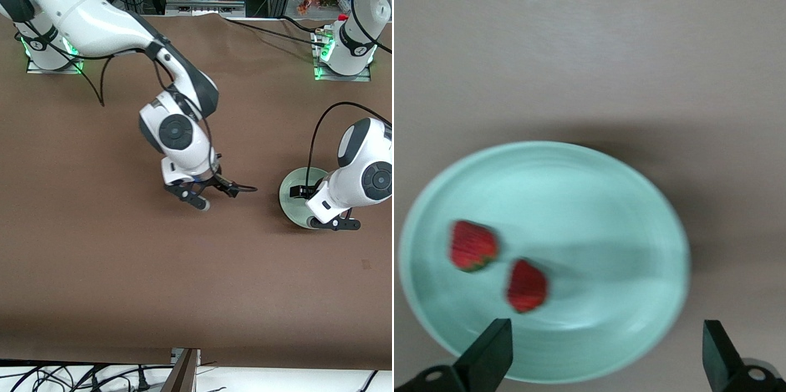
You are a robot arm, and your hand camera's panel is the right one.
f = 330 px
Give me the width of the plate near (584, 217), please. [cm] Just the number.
19.9

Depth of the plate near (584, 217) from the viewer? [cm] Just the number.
24.3

